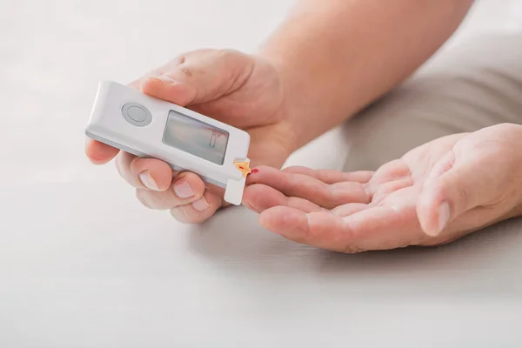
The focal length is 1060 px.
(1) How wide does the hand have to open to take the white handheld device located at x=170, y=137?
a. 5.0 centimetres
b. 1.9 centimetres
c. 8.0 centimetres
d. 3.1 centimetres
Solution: d.
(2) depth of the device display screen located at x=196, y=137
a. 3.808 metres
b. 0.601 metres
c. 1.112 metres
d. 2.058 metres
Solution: b.
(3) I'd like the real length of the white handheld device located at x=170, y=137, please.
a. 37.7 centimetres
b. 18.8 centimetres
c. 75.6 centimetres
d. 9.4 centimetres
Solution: d.
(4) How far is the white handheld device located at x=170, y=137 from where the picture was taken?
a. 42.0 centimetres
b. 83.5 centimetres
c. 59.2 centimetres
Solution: c.
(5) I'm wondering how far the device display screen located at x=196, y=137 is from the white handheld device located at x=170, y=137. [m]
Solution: 0.016 metres
